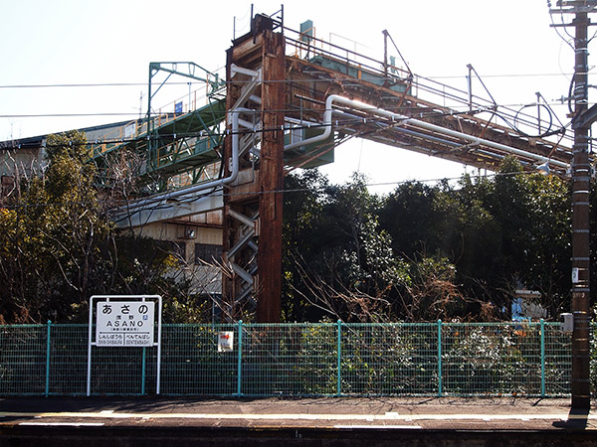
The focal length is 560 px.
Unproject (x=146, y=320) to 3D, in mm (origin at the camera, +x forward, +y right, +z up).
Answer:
(12391, -3347, -2140)

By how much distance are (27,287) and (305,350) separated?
9743 millimetres

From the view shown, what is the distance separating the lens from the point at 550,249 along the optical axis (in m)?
20.1

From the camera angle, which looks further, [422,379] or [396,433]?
[422,379]

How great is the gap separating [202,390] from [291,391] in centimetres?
201

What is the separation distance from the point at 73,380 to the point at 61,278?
17.4ft

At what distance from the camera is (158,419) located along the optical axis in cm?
1045

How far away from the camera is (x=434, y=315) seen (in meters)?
16.3

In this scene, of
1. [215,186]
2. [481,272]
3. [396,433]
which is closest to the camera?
[396,433]

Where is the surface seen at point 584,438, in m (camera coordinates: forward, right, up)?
(9.65, 4.91, -3.70)

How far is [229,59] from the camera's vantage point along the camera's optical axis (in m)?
17.3

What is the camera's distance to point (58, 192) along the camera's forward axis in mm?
18703

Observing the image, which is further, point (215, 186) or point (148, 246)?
point (148, 246)

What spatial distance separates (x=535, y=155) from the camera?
2364 centimetres

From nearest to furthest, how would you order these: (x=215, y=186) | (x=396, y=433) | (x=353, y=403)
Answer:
(x=396, y=433), (x=353, y=403), (x=215, y=186)

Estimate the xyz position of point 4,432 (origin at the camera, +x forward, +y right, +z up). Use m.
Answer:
(10.14, -5.31, -3.78)

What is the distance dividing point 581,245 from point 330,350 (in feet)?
18.5

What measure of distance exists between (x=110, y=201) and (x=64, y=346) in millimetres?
5856

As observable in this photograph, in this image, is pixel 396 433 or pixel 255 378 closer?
pixel 396 433

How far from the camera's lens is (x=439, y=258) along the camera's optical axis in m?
19.6

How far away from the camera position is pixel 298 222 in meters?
23.3

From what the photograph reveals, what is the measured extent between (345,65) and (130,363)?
12030mm

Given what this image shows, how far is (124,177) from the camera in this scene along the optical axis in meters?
17.9
